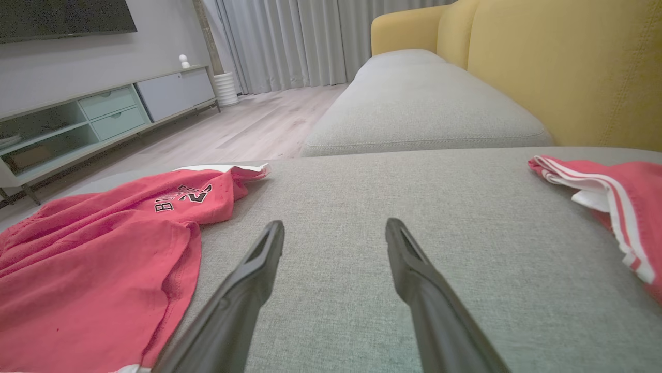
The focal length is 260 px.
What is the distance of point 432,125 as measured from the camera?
55.1cm

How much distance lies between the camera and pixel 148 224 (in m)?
0.23

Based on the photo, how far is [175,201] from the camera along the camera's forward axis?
0.28 m

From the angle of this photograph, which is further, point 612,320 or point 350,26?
point 350,26

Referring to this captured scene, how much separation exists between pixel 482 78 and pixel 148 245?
1.31 meters

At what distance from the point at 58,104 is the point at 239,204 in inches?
83.36

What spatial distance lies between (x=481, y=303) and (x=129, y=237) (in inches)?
11.50

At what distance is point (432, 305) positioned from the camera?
0.07 meters

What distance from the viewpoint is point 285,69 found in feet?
11.83

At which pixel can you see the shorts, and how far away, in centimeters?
(103,248), 22.4 centimeters

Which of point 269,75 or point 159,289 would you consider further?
point 269,75

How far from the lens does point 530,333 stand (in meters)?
0.14

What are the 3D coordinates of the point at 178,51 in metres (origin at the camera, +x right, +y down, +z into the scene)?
(-1.714, -1.753, 2.779)

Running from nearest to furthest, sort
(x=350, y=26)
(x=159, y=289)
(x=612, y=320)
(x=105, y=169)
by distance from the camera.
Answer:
(x=612, y=320)
(x=159, y=289)
(x=105, y=169)
(x=350, y=26)

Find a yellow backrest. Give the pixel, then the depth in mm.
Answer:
(558, 67), 533 mm

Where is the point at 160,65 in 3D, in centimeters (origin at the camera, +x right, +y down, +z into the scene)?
(-177.6, -147.5, 256.3)

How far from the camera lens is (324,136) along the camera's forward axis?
614 millimetres

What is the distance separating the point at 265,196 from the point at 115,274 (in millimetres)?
162

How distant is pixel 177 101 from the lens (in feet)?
7.84
